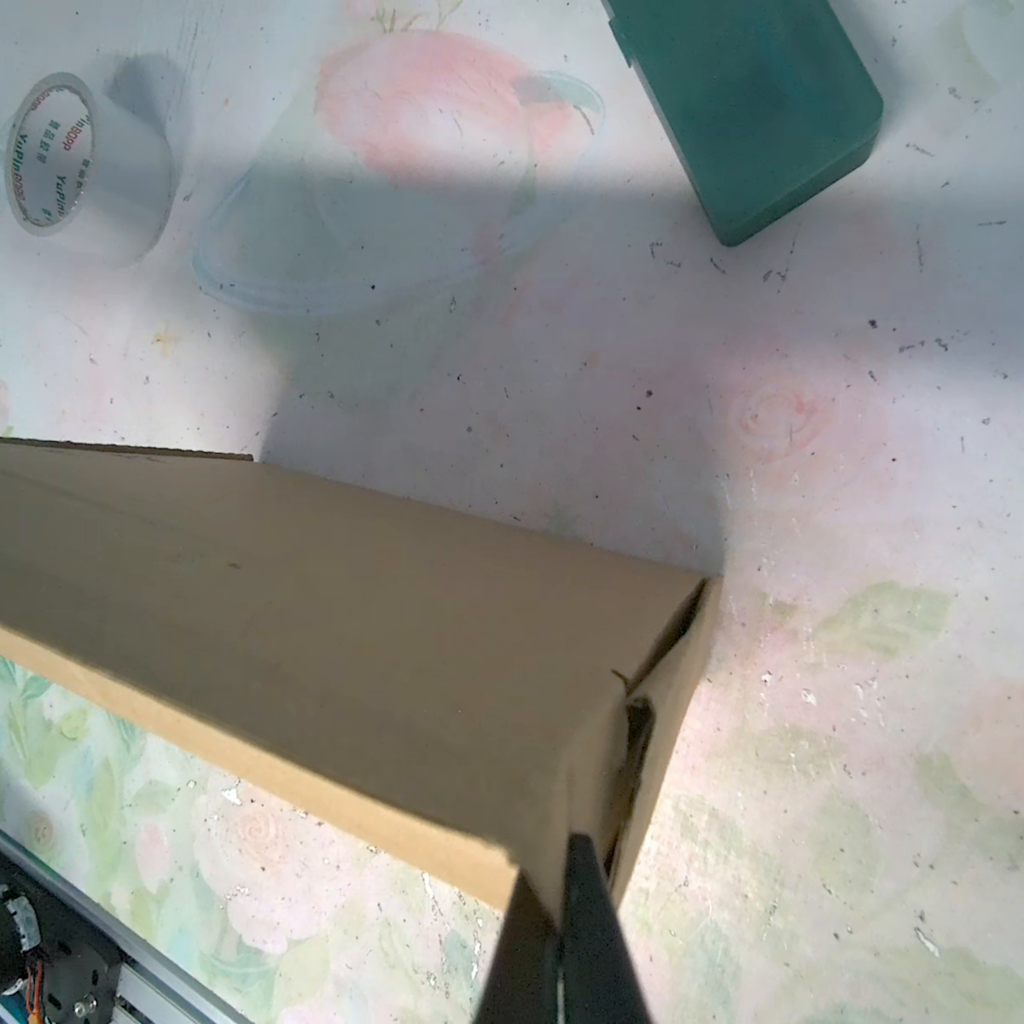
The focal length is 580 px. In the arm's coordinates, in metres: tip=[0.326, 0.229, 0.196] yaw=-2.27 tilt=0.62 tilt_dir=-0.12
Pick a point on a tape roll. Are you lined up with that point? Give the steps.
Tape roll: at (91, 165)
Going straight down, the gripper lands at: (692, 666)
Offset right in the picture ≈ -0.336 m
Offset up in the picture ≈ 0.266 m
Picture right, in the arm's axes = (cos(yaw), sin(yaw)) = (cos(-2.27), sin(-2.27)) = (-0.644, -0.765)
Picture up, in the arm's axes = (-sin(yaw), cos(yaw)) = (0.765, -0.644)
Move = offset right × picture right + offset up × picture up = -0.336 × (-0.644, -0.765) + 0.266 × (0.765, -0.644) = (0.420, 0.086) m
Target = tip + move = (0.326, 0.229) + (0.420, 0.086) = (0.746, 0.315) m
Distance to move = √(0.420² + 0.086²) = 0.429 m
Lined up (within 0.02 m)? 0.429 ≥ 0.02, so no
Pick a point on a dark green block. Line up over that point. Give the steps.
Dark green block: at (763, 90)
Going straight down, the gripper lands at: (692, 666)
Offset right in the picture ≈ 0.036 m
Offset up in the picture ≈ 0.223 m
Picture right, in the arm's axes = (cos(yaw), sin(yaw)) = (cos(-2.27), sin(-2.27)) = (-0.644, -0.765)
Picture up, in the arm's axes = (-sin(yaw), cos(yaw)) = (0.765, -0.644)
Move = offset right × picture right + offset up × picture up = 0.036 × (-0.644, -0.765) + 0.223 × (0.765, -0.644) = (0.147, -0.171) m
Target = tip + move = (0.326, 0.229) + (0.147, -0.171) = (0.473, 0.058) m
Distance to move = √(0.147² + (-0.171)²) = 0.225 m
Already lined up (within 0.02 m)? 0.225 ≥ 0.02, so no
